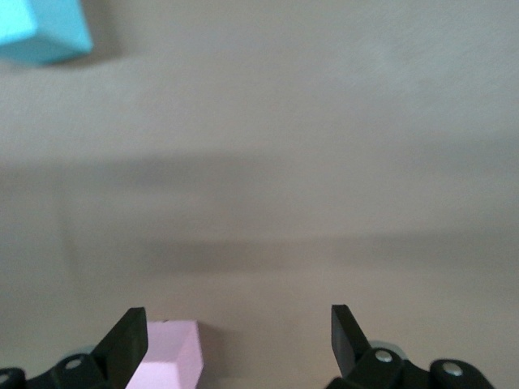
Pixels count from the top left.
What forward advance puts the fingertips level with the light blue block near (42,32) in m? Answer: Approximately 0.075 m
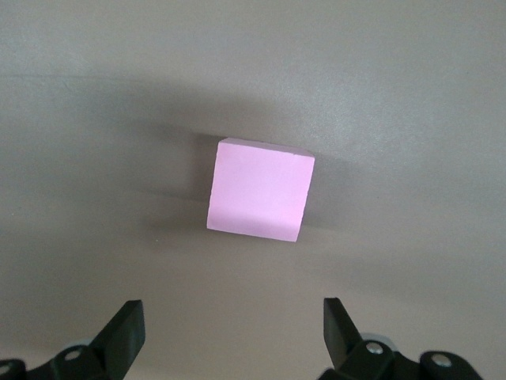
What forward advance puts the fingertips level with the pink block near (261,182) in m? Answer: Approximately 0.044 m
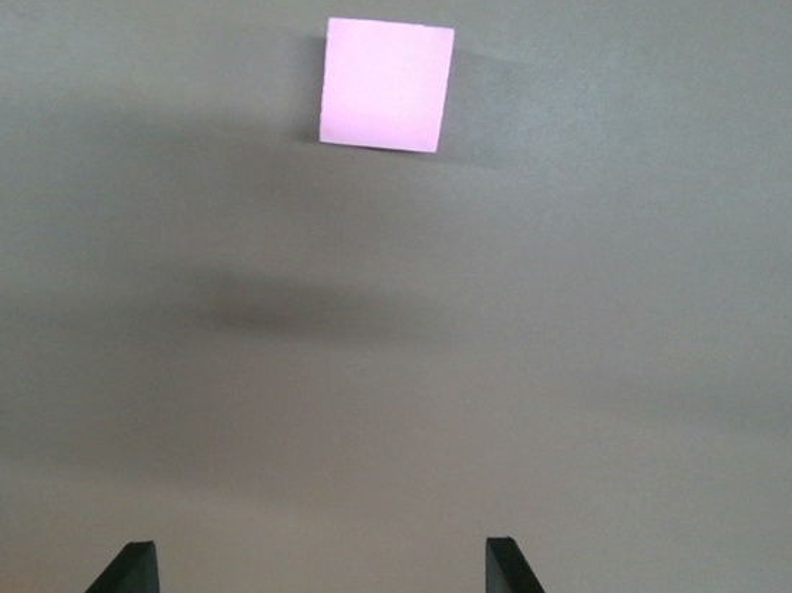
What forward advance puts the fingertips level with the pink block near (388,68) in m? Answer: Approximately 0.135 m
